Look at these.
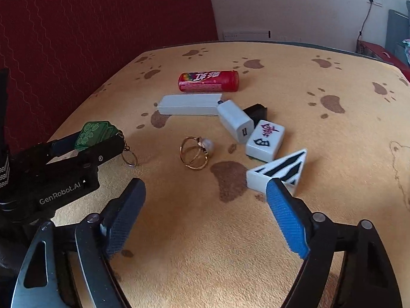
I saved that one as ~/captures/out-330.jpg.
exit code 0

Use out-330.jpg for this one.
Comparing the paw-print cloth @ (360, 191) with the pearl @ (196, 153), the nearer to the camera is the paw-print cloth.
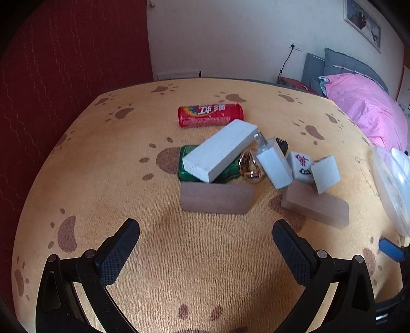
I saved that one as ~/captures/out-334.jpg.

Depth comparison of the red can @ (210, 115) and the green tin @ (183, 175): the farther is the red can.
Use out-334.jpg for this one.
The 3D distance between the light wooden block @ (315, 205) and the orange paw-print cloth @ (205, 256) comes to 11.7 centimeters.
